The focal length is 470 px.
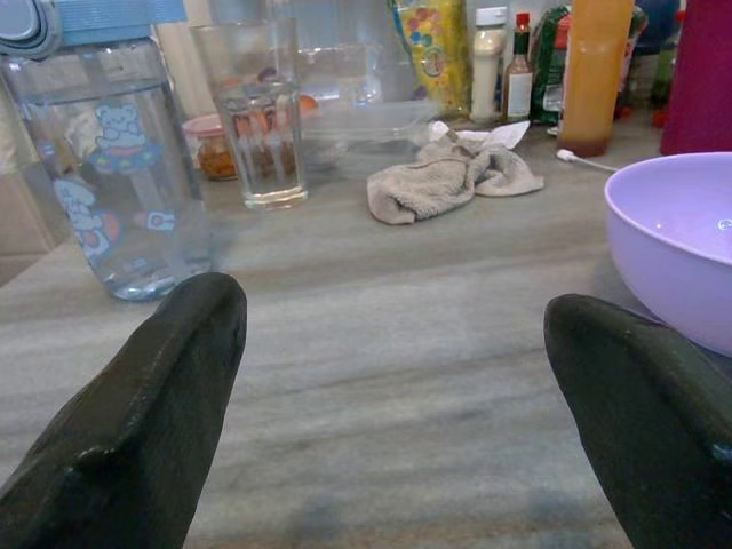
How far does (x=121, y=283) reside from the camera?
281 mm

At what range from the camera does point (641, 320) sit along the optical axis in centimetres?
7.8

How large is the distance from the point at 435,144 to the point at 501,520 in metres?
0.355

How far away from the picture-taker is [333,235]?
1.121 feet

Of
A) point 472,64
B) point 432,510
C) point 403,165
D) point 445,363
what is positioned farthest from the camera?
point 472,64

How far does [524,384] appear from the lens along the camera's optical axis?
19.7 centimetres

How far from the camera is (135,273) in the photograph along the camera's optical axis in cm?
27.6

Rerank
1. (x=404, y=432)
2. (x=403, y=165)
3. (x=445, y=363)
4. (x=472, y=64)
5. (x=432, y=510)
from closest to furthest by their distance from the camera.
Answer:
(x=432, y=510)
(x=404, y=432)
(x=445, y=363)
(x=403, y=165)
(x=472, y=64)

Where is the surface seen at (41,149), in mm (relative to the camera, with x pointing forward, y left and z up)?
(241, 172, 65)

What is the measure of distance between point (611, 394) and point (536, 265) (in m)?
0.211

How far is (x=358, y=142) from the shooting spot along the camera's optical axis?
429mm

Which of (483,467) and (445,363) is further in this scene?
(445,363)

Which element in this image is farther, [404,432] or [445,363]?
[445,363]

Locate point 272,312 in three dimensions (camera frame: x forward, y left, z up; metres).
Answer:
(0.260, 0.055, -0.021)

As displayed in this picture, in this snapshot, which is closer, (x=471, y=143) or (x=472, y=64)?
(x=471, y=143)

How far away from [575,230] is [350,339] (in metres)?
0.182

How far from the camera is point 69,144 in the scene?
0.770 ft

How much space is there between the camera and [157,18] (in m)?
0.234

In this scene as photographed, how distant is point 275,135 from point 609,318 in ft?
1.154

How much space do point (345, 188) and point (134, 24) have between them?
22.7 cm

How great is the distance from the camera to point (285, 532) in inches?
5.96

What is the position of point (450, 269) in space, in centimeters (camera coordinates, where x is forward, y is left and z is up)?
(28.4, -4.9, 0.3)
